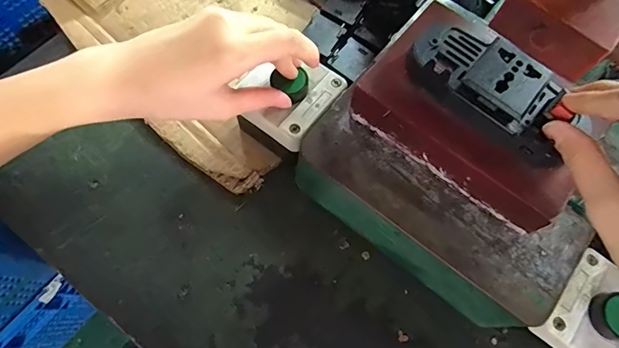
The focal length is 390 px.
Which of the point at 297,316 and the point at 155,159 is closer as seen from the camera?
the point at 297,316

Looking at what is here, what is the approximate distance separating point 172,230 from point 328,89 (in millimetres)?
166

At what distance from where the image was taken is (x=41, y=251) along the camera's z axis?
0.301 meters

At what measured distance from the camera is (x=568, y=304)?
0.840ft

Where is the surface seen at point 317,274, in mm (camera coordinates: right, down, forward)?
(7, 79, 311)

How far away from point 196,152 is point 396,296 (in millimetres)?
202

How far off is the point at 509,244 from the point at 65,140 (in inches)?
13.93

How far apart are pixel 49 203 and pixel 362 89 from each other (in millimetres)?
262

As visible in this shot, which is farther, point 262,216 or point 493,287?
point 262,216

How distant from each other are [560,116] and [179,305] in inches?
11.07

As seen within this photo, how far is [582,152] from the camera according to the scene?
209 millimetres

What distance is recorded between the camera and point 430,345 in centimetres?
29.8

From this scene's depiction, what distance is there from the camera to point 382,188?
26.8cm

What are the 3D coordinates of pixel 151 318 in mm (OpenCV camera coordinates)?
(-117, 107, 291)

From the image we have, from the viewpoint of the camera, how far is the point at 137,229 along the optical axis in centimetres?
31.4

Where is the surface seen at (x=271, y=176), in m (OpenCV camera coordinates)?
(-0.032, 0.002, 0.334)

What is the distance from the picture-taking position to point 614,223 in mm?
185

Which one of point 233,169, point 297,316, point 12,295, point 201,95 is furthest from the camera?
point 12,295

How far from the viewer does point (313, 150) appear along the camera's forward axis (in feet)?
0.907

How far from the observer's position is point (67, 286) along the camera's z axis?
2.469 feet

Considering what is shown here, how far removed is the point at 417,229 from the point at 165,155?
0.710 feet

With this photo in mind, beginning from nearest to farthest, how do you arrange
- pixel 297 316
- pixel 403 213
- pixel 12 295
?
pixel 403 213 → pixel 297 316 → pixel 12 295

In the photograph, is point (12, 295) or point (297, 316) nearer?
point (297, 316)
